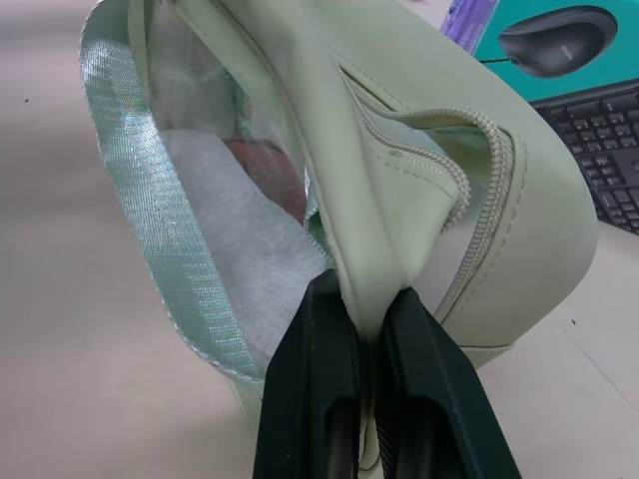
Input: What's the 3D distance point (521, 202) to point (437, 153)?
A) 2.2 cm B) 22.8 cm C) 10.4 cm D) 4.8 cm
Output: A) 2.2 cm
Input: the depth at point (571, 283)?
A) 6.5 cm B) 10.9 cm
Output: B) 10.9 cm
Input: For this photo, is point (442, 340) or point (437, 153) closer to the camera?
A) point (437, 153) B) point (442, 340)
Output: B) point (442, 340)
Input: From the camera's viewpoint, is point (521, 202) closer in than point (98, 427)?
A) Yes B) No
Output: A) Yes
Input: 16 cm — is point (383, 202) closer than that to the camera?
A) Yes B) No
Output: A) Yes
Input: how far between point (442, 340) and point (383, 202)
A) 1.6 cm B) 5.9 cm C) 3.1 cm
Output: C) 3.1 cm
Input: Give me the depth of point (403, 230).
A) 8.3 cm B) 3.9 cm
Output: A) 8.3 cm
